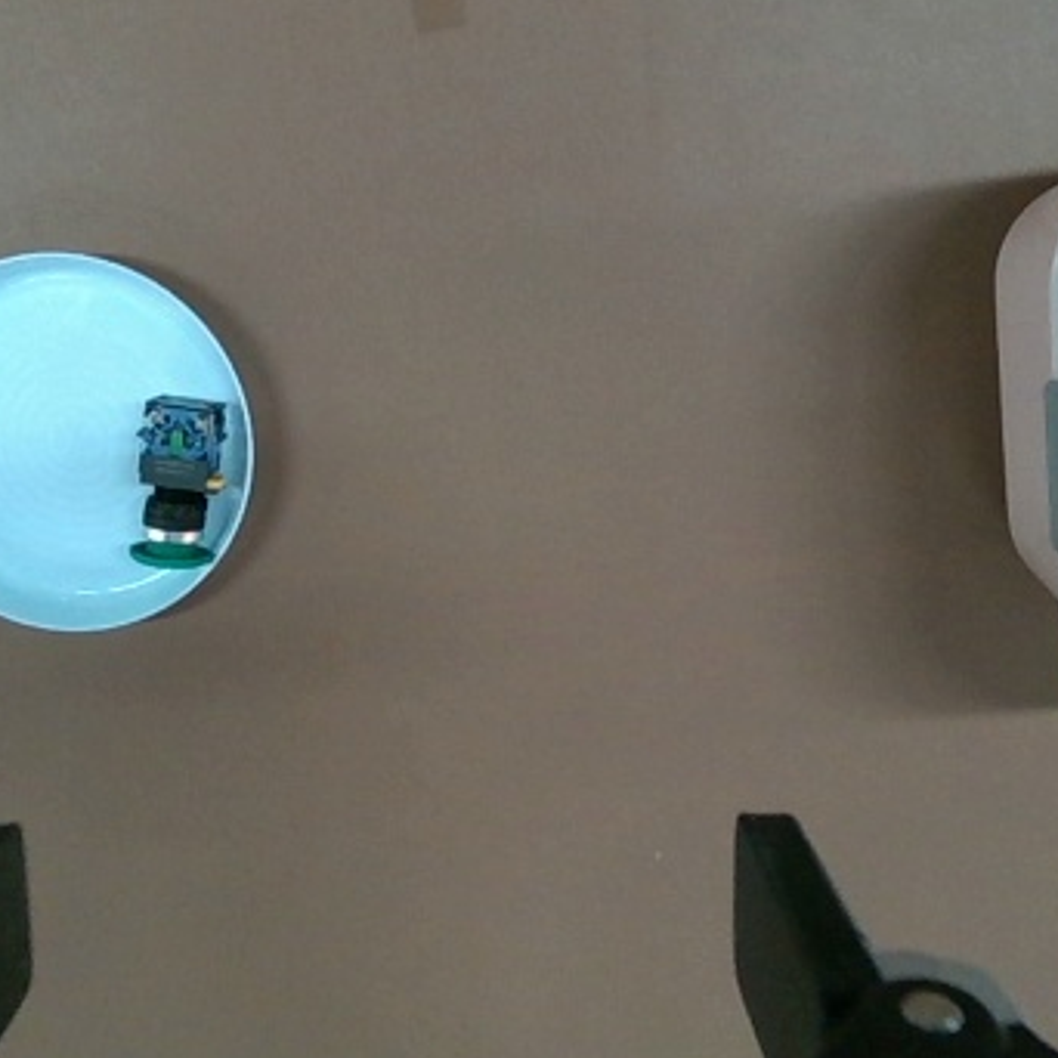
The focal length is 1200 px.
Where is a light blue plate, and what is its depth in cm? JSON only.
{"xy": [17, 388], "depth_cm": 58.5}
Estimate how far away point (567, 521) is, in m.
0.58
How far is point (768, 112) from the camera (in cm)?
54.5
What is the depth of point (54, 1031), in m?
0.64
